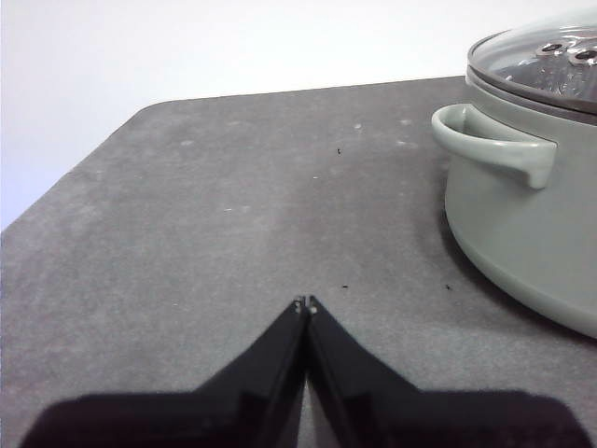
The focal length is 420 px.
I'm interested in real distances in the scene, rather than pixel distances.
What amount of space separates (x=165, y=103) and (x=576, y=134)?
701 mm

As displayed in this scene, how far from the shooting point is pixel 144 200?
455 millimetres

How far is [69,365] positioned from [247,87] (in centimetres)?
57.1

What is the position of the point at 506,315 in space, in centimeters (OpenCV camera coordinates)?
(12.9, 5.8, 27.2)

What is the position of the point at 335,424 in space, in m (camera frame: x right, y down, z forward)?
(0.006, 0.038, 0.081)

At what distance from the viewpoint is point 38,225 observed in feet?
1.419

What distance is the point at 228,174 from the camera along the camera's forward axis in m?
0.488

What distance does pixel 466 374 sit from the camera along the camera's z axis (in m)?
0.240

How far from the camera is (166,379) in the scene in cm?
25.8

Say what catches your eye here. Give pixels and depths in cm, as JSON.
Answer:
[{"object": "steamer", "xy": [522, 215], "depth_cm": 23.0}]

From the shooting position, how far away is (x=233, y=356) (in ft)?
0.877

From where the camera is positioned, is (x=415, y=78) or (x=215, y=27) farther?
(x=415, y=78)

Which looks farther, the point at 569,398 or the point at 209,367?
the point at 209,367

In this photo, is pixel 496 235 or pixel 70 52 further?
pixel 70 52

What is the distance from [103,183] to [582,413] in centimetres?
49.5

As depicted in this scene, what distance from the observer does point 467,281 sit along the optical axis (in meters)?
0.302

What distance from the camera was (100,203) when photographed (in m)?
0.459

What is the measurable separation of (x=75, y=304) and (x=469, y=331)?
28.3 centimetres
